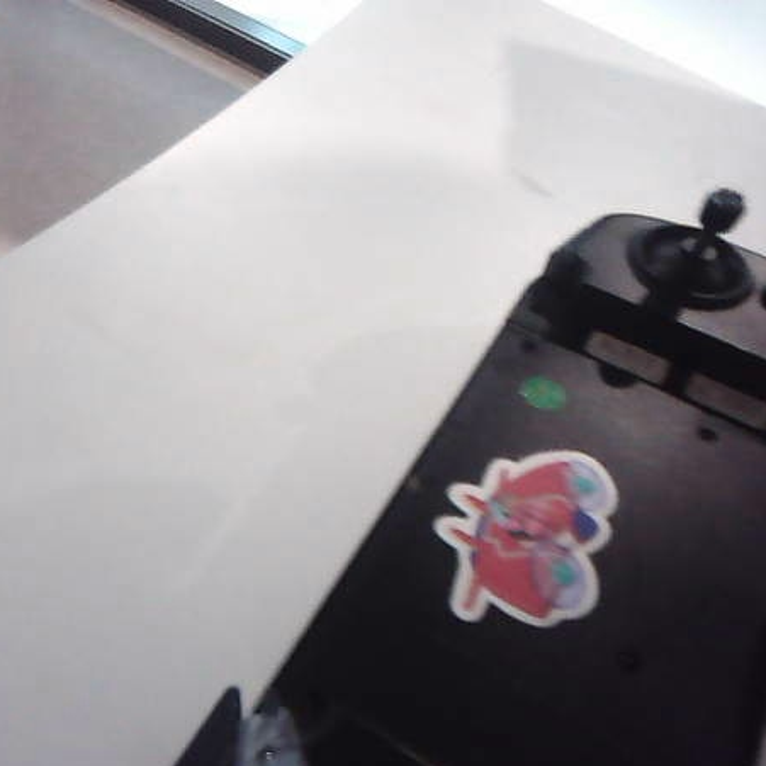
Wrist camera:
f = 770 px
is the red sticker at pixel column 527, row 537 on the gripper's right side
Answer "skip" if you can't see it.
yep
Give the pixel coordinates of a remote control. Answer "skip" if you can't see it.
column 578, row 612
